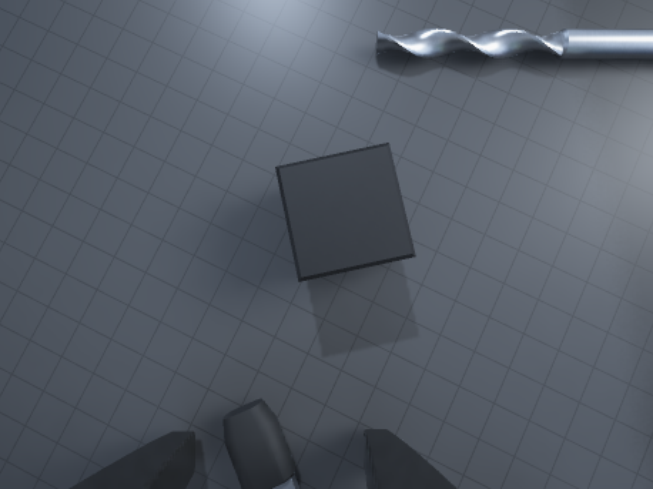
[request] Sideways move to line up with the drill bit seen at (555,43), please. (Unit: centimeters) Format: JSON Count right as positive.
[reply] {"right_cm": 8.0}
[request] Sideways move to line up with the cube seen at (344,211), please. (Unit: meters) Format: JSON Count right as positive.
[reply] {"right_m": 0.017}
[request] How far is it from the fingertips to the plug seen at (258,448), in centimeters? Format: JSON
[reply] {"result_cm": 0.8}
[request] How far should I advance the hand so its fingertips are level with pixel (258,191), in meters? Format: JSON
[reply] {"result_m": 0.008}
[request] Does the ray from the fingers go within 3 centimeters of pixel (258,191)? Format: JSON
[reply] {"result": false}
